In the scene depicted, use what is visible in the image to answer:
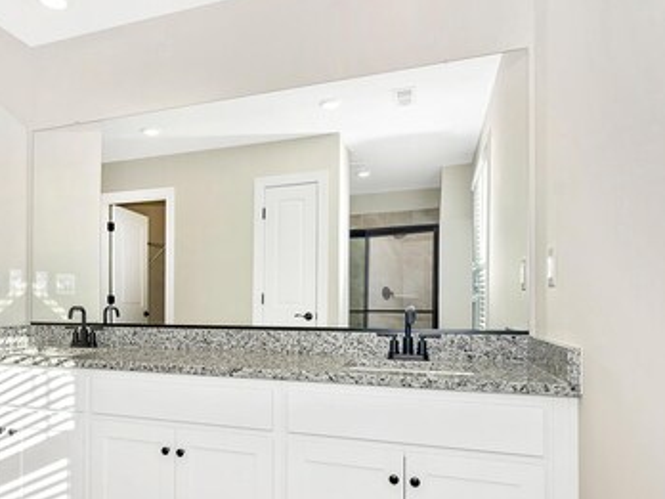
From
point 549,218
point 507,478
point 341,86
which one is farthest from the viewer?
point 341,86

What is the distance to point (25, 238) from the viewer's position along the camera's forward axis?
266 centimetres

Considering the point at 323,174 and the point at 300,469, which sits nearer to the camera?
the point at 300,469

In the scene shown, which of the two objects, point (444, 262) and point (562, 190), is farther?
point (444, 262)

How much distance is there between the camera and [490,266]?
222 centimetres

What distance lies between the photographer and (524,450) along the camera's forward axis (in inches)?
63.0

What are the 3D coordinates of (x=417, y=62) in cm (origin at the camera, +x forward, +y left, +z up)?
(225, -31, 72)

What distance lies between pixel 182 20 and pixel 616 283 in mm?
2153

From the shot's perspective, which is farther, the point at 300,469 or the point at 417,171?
the point at 417,171

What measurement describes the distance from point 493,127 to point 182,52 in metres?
1.43

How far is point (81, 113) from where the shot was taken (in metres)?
2.64

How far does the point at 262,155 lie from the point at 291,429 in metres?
1.29

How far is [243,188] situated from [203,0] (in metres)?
0.87

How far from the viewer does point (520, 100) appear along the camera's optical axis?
2.20 metres

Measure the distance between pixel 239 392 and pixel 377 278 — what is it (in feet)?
2.66

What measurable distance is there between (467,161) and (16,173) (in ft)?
7.35

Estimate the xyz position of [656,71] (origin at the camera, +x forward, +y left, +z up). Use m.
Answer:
(1.19, -0.60, 0.33)

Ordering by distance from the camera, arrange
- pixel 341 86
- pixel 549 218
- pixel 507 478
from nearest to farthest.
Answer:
pixel 507 478
pixel 549 218
pixel 341 86

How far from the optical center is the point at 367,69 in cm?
230

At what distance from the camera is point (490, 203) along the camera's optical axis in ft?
7.43

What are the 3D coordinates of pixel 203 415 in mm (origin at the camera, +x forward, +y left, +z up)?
(1789, 462, -592)

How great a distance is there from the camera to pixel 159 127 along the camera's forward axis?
2541 mm

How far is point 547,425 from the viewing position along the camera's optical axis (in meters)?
1.60
